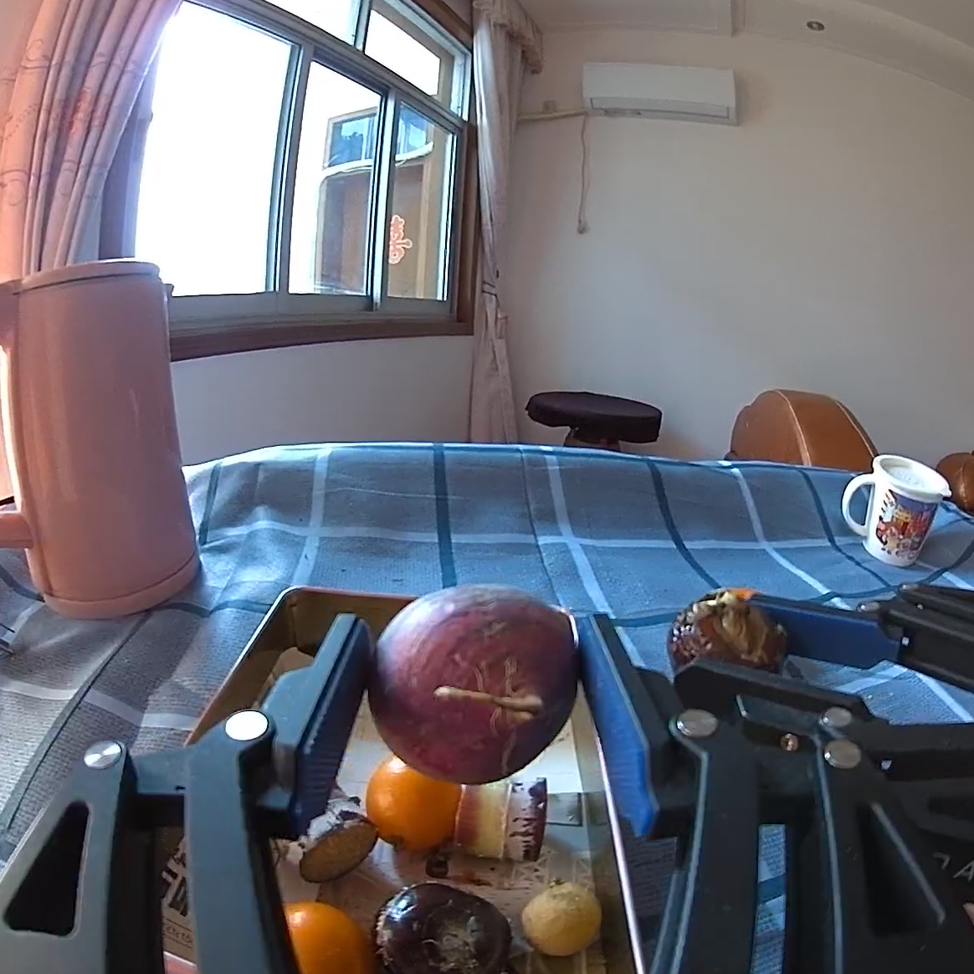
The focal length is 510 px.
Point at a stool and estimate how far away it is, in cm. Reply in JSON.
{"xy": [601, 420], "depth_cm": 205.8}
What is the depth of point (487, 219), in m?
2.177
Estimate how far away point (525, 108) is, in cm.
219.8
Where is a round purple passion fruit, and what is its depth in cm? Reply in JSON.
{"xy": [475, 669], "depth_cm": 9.7}
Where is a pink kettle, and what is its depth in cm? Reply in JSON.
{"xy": [103, 525], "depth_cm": 26.9}
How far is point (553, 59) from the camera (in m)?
2.041
